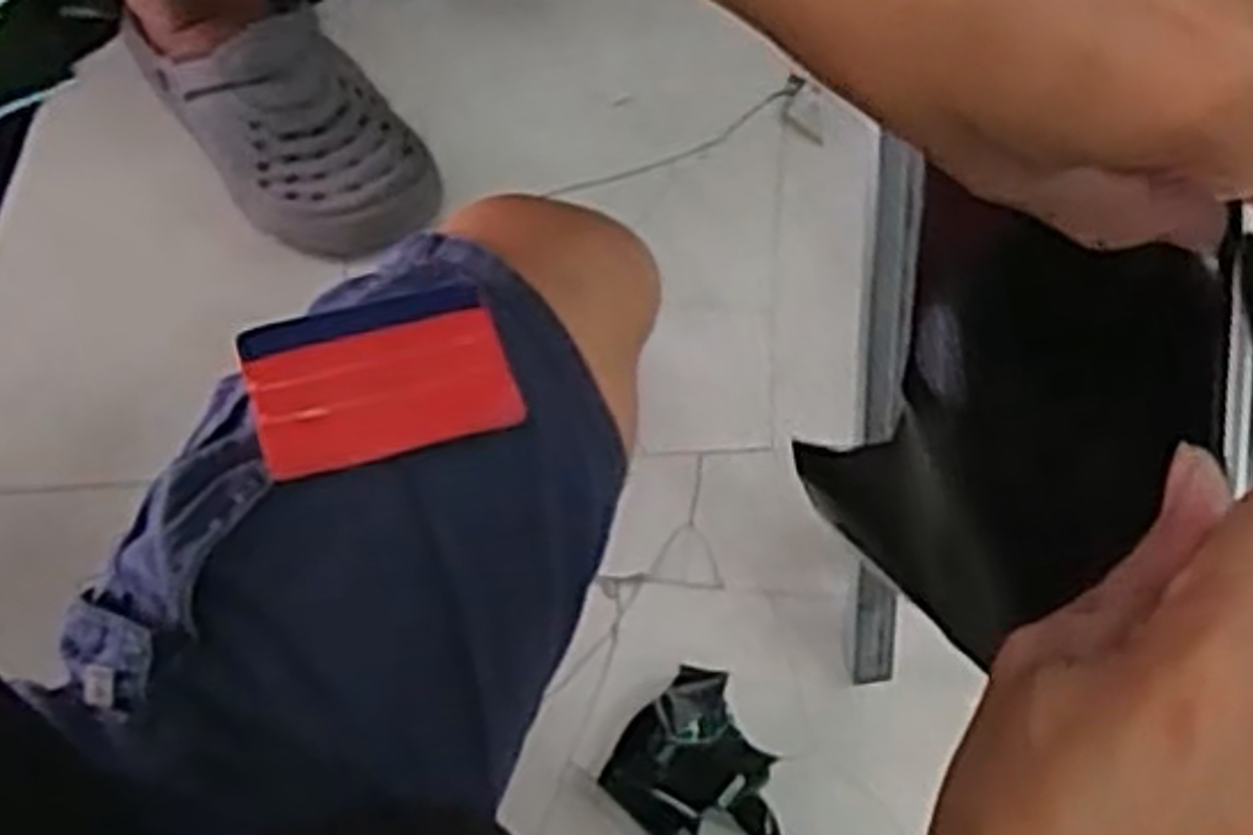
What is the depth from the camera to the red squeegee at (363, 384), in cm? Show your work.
Edges: (248, 408), (503, 346)
Physical size across the view ≈ 10.4 cm
Size in pixels = sqrt((503 - 248)^2 + (408 - 346)^2) = 262 px
Focal length ≈ 1390 px
Distance from the camera = focal length * physical size / size in pixels = 1390 * 10.4 / 262 = 55.2 cm
